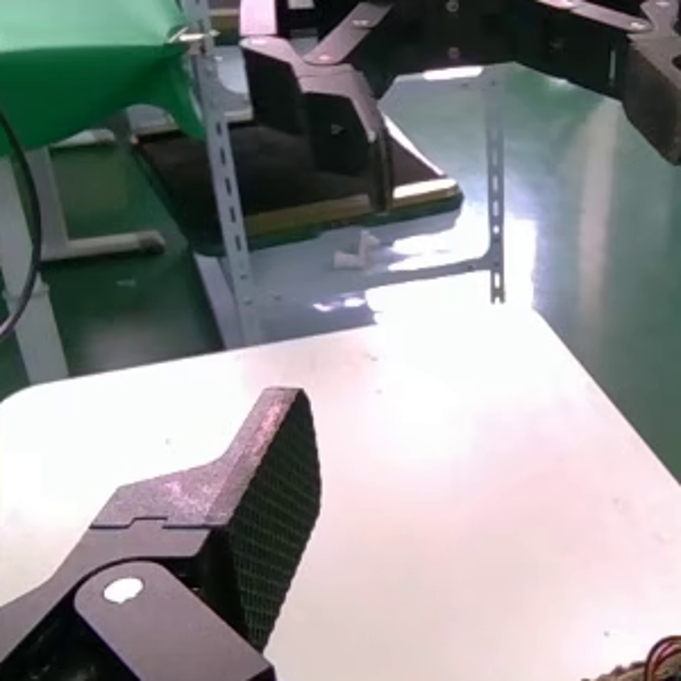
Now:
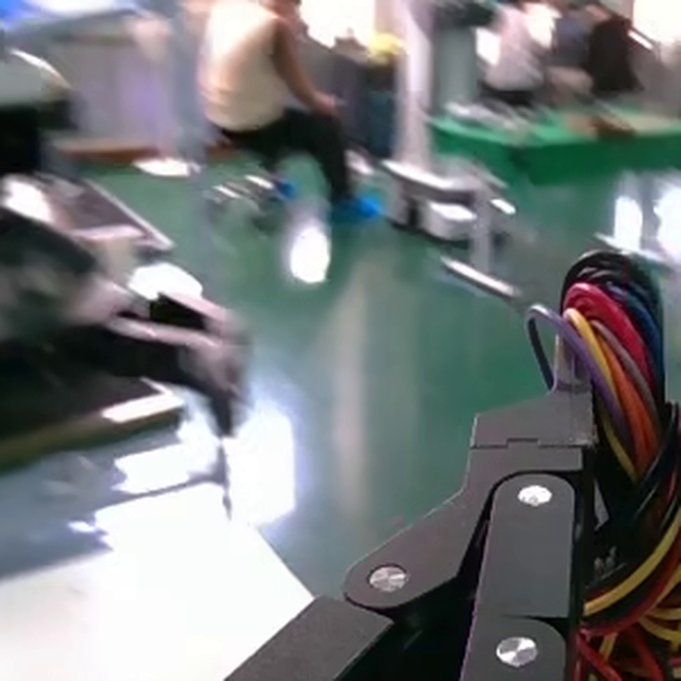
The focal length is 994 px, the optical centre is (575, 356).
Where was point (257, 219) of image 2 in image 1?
hidden
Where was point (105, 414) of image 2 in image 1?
[390, 192]
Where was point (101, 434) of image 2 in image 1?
[384, 212]
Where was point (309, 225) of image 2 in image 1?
hidden
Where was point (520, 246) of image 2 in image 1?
out of view
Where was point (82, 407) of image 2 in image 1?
[365, 182]
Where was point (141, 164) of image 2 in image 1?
out of view
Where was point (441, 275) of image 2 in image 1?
out of view
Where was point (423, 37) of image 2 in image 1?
out of view
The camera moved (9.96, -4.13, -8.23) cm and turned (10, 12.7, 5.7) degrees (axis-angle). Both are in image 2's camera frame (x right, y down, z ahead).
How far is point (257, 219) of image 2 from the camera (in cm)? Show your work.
In image 1: hidden, so can't triangulate
Depth ≈ 415.3 cm
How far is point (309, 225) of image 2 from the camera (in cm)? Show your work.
In image 1: hidden, so can't triangulate
Depth ≈ 406.2 cm
